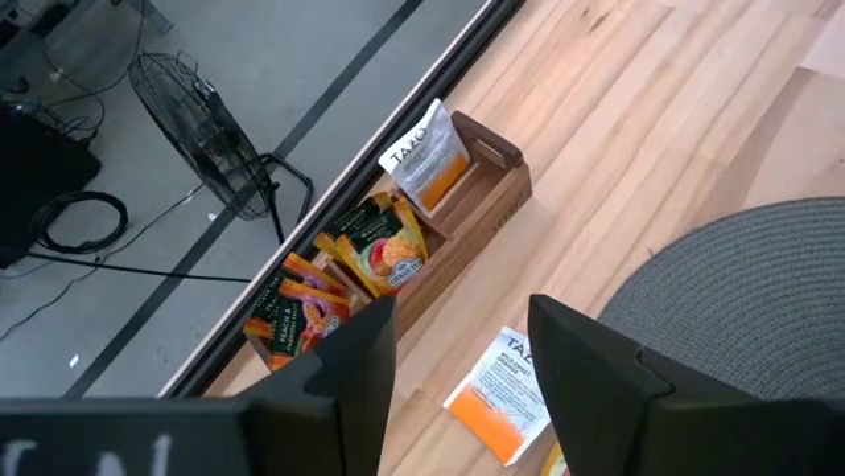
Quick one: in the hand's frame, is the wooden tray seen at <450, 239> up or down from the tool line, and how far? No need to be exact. 5 cm down.
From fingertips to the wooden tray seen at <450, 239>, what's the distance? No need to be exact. 21 cm.
